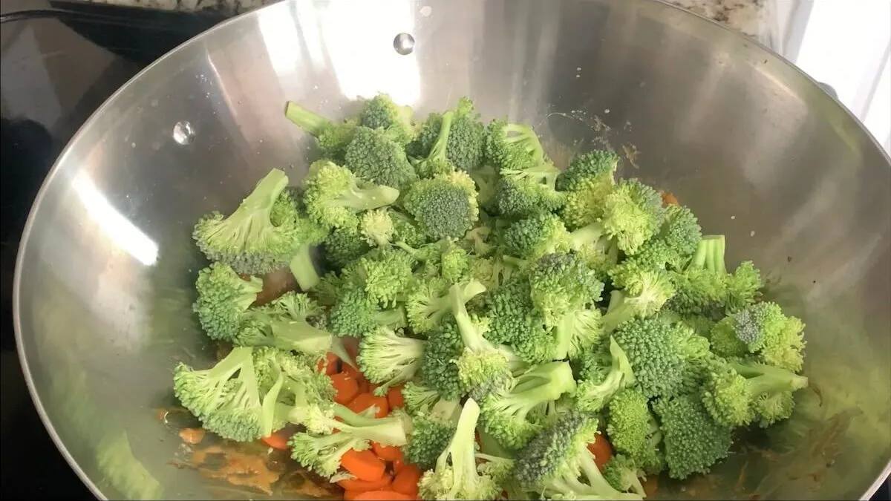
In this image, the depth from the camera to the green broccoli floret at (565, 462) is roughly 17.0 inches.
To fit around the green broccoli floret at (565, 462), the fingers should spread 1.5 inches.
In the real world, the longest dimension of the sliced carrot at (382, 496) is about 1.0 inches.
